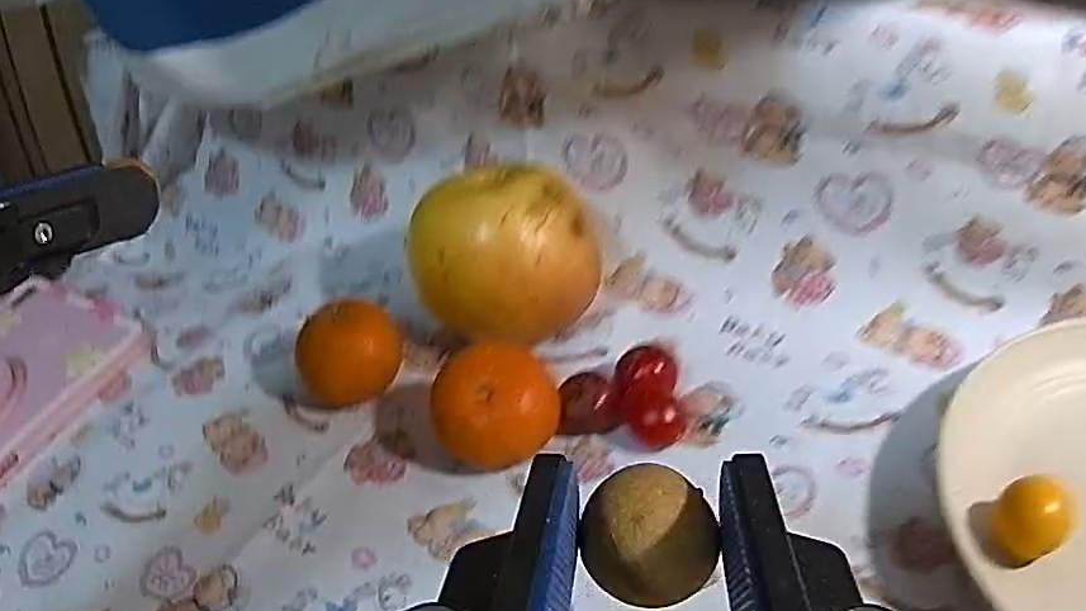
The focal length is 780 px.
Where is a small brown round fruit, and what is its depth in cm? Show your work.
Position in the image: (650, 527)
Edge pixels: (598, 486), (699, 588)
Span in the image = √((699 − 598)² + (588 − 486)²) = 144 px
Actual span ≈ 2.3 cm
Distance = focal length × actual span ÷ span in the image = 780 × 2.3 ÷ 144 = 12.5 cm
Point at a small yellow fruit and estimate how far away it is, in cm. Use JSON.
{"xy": [1030, 521], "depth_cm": 22.3}
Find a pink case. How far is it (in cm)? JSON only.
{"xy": [24, 402], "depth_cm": 33.0}
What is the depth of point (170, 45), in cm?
35.2
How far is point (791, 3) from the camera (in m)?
0.314
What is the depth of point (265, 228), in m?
0.481
